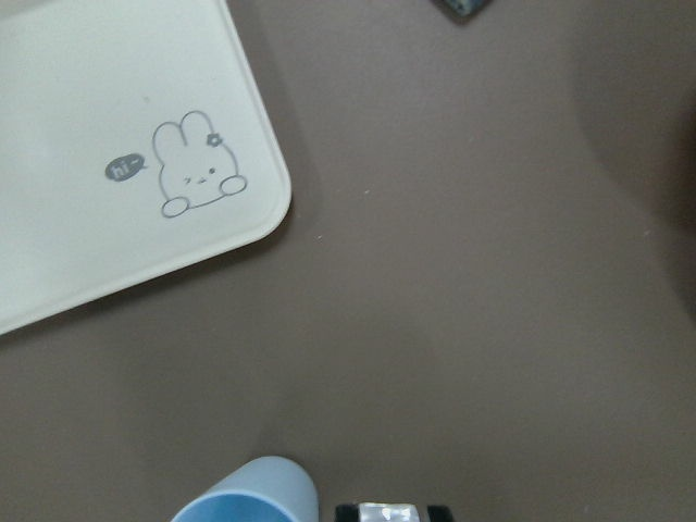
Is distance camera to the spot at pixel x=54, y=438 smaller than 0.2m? no
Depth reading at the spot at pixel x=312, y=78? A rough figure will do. 0.33m
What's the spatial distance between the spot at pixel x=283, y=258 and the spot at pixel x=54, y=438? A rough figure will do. 0.19m
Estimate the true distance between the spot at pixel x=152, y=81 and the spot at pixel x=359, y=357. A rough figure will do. 0.23m
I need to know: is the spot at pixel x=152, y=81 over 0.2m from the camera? yes
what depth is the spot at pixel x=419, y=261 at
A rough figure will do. 0.32m
